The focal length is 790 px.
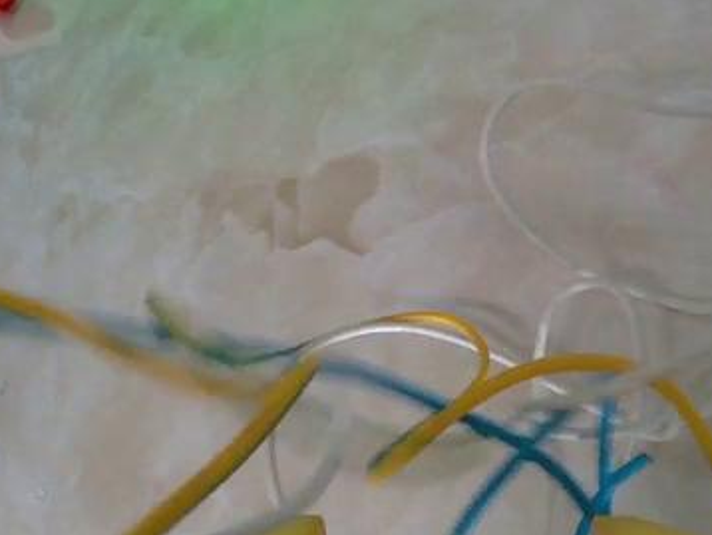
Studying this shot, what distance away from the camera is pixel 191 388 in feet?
0.703

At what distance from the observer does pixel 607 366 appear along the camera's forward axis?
132 millimetres

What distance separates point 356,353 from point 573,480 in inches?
2.42

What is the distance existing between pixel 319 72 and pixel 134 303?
0.091 metres

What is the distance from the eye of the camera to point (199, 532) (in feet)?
0.627

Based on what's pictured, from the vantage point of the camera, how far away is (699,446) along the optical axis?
0.117m

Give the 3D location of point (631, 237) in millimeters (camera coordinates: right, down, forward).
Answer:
(50, -5, 138)

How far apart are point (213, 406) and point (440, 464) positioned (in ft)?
0.248

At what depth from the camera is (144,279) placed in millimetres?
252

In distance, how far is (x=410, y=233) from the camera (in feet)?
0.583

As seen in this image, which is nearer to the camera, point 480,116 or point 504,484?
point 504,484

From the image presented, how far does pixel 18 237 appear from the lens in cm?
33.1

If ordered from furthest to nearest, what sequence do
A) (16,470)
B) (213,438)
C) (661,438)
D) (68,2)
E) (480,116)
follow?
(68,2) > (16,470) > (213,438) > (480,116) > (661,438)

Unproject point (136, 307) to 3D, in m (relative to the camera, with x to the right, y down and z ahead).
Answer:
(-0.066, 0.012, 0.248)

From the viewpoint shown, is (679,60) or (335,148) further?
(335,148)

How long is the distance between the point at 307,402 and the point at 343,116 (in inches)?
3.05

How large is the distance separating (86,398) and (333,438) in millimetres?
108

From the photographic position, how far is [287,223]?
0.693 feet

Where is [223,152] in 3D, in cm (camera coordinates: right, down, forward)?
(-4.0, -3.5, 24.7)

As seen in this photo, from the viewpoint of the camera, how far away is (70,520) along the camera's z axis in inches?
9.12

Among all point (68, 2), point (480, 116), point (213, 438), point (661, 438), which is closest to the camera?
point (661, 438)

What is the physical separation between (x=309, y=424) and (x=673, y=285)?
0.287 feet

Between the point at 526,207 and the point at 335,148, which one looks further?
the point at 335,148
